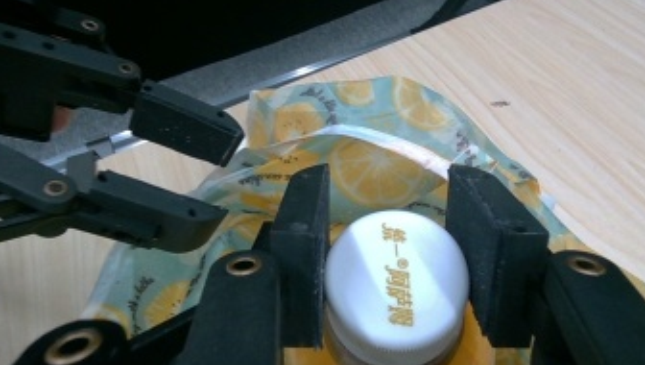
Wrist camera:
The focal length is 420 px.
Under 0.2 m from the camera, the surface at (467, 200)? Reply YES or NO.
YES

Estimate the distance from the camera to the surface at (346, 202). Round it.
Looks like 0.21 m.

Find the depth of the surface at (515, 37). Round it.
It's about 0.37 m away.

